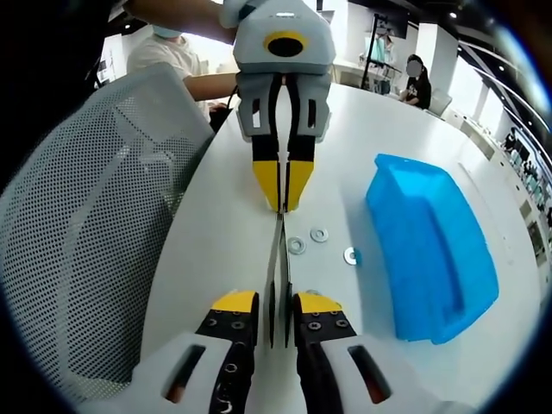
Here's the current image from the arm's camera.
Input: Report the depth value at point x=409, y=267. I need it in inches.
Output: 4.0 in
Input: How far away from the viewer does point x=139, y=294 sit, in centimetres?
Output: 12.9 cm
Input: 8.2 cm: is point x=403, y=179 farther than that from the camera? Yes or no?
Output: yes
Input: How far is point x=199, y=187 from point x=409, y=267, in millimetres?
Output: 211 mm
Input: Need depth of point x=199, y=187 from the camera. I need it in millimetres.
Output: 188 mm
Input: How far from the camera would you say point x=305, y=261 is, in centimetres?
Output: 14.0 cm
